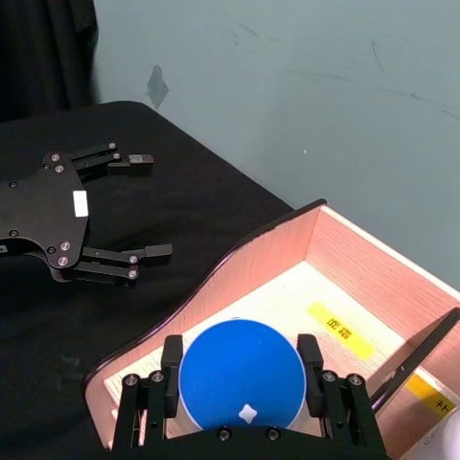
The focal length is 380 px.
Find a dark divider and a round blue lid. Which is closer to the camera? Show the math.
Dark divider: at (412, 359), depth ~ 18.1 cm
Round blue lid: at (241, 377), depth ~ 13.6 cm
Comparison: 13.6 < 18.1
Closer: round blue lid
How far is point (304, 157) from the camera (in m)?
0.457
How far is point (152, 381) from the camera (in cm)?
13.6
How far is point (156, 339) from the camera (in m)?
0.224
